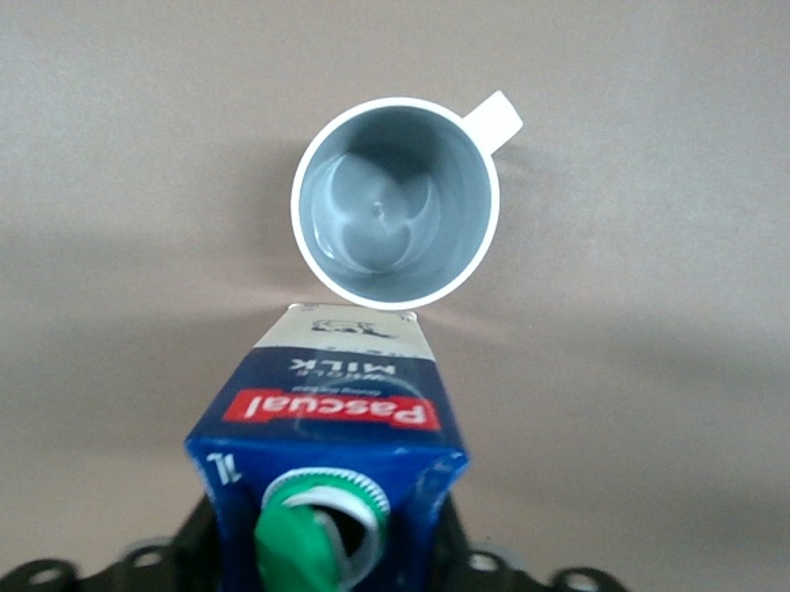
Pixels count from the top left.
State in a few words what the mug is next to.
A blue milk carton
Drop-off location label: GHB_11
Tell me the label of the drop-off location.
The drop-off location label is GHB_11.
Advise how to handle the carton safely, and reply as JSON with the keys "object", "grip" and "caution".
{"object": "milk carton", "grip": "hold it firmly by opposite sides without squeezing hard", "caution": "the cap is open, so keep it upright until pouring and tilt it slowly"}
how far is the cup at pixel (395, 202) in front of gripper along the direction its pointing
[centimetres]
Approx. 14.2 cm
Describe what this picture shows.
A black gripper holds a blue and white Pascual whole milk carton with its green cap open, beside a white mug on a plain greyish-beige surface.
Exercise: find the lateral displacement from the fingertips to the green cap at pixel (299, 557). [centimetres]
Left: 0.3 cm
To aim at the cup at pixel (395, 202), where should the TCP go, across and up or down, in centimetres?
Right: 2.9 cm, up: 12.2 cm
